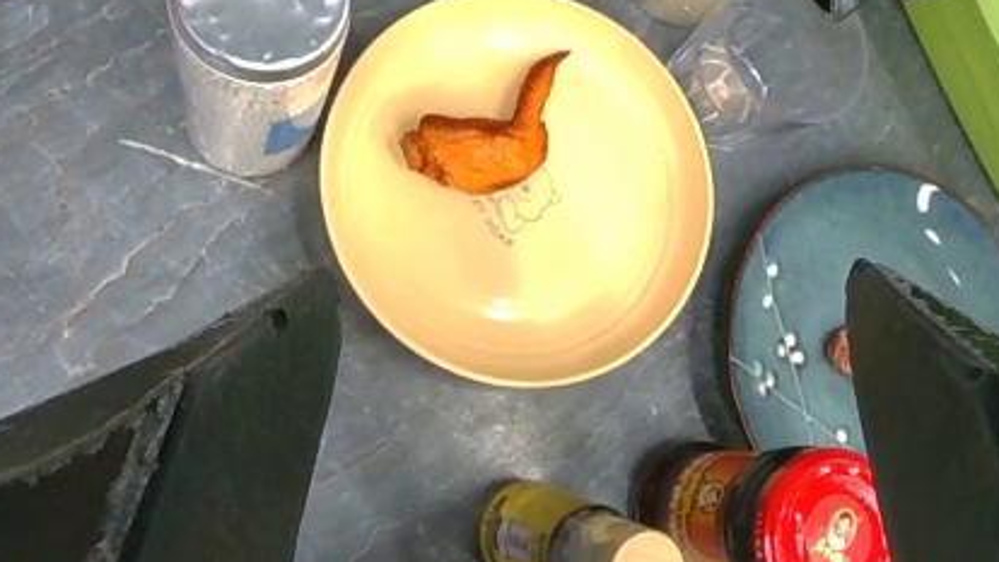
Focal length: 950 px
Prompt: Gripper fixed: must the jar at <778, 524> move left to align with it? Reply YES or NO.
Response: YES

Prompt: Moving the yellow plate at <532, 285> toward the jar at <778, 524>: is that a move to the left or to the right in this view?
Response: right

Prompt: Locate the jar at <778, 524> first; is the chicken wing at <478, 157> on its left or right side in the image?
Response: left

Prompt: Is 20 in forward too short, in the sense that the gripper's fingertips would stop short of the chicken wing at <478, 157>? Reply YES or NO.
Response: NO

